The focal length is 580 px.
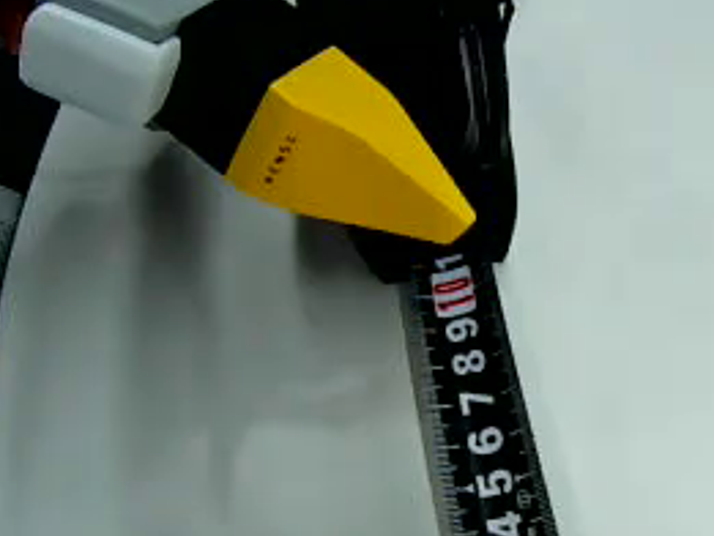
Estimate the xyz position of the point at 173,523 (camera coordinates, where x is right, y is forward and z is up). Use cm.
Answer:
(-5.7, 15.2, -6.8)

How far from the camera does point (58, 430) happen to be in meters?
0.183

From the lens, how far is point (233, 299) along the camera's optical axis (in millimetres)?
184

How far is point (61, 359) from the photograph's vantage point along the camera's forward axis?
199 millimetres

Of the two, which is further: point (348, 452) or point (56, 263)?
point (56, 263)

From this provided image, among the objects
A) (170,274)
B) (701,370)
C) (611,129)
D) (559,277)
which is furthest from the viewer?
(170,274)

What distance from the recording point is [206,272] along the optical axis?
0.194 m

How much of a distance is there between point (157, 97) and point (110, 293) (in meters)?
0.114

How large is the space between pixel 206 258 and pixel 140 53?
101 millimetres

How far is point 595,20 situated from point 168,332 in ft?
0.628

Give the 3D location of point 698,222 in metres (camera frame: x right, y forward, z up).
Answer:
(0.097, 0.148, 0.017)

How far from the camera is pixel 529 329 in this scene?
0.482 feet

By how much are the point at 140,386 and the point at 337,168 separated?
107 millimetres

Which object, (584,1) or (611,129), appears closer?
(611,129)

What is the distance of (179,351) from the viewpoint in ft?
0.594

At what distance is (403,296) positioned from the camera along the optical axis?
0.161 meters

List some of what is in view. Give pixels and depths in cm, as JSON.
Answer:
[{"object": "blade", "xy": [488, 485], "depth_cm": 11.5}]

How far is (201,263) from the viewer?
7.73 inches
